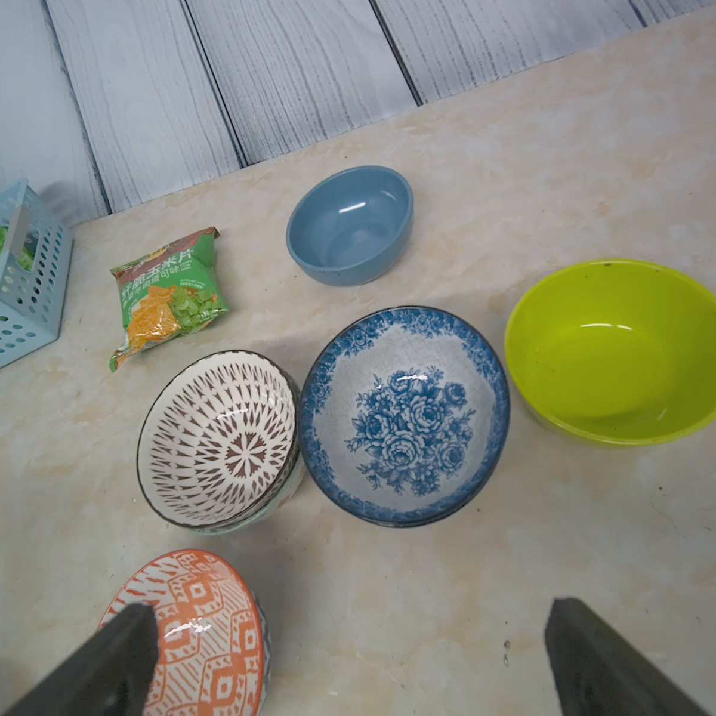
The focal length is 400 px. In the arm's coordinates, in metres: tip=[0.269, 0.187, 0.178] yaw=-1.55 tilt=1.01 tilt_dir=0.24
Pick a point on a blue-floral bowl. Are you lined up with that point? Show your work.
Blue-floral bowl: pixel (404, 406)
Where the gripper would land if it went straight down: (440, 611)
Error right in the picture ~ -0.008 m
Error up in the picture ~ 0.108 m
Picture right, in the arm's axes = (cos(yaw), sin(yaw)) = (cos(-1.55), sin(-1.55)) = (0.021, -1.000)
Picture up, in the arm's axes = (-sin(yaw), cos(yaw)) = (1.000, 0.021)
Move = error right * picture right + error up * picture up = -0.008 * (0.021, -1.000) + 0.108 * (1.000, 0.021) = (0.108, 0.010) m
New position = tip + move = (0.269, 0.187) + (0.108, 0.010) = (0.377, 0.197) m
Length of the move = sqrt(0.108**2 + 0.010**2) = 0.108 m
Lined up (within 0.02 m)? 0.108 >= 0.02, so no
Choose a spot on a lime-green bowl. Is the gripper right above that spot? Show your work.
Lime-green bowl: pixel (623, 339)
Where the gripper would land if it went straight down: (440, 611)
Error right in the picture ~ 0.132 m
Error up in the picture ~ 0.144 m
Picture right, in the arm's axes = (cos(yaw), sin(yaw)) = (cos(-1.55), sin(-1.55)) = (0.021, -1.000)
Picture up, in the arm's axes = (-sin(yaw), cos(yaw)) = (1.000, 0.021)
Move = error right * picture right + error up * picture up = 0.132 * (0.021, -1.000) + 0.144 * (1.000, 0.021) = (0.147, -0.129) m
New position = tip + move = (0.269, 0.187) + (0.147, -0.129) = (0.416, 0.058) m
Length of the move = sqrt(0.147**2 + (-0.129)**2) = 0.196 m
Lined up (within 0.02 m)? 0.196 >= 0.02, so no
